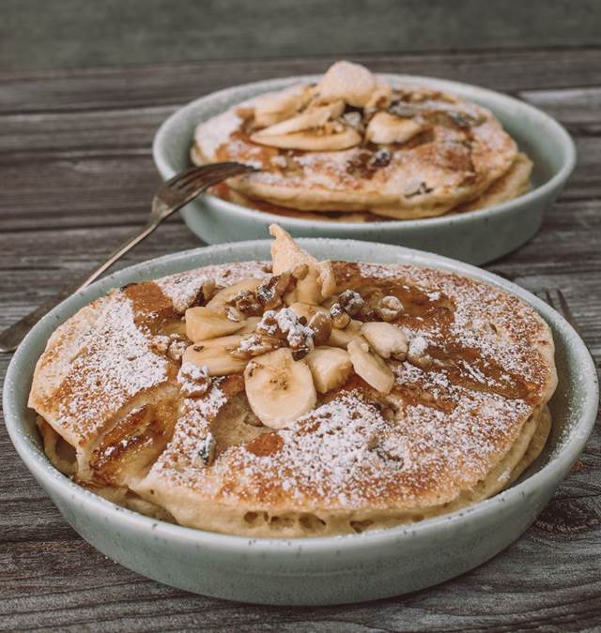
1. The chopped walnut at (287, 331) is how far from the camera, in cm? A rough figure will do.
51 centimetres
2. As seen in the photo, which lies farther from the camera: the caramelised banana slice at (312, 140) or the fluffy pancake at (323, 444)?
the caramelised banana slice
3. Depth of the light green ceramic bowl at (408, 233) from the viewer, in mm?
634 millimetres
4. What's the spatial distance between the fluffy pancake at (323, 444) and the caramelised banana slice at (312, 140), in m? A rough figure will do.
0.23 metres
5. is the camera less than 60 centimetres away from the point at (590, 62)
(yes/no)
no
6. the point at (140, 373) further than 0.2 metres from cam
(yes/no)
yes
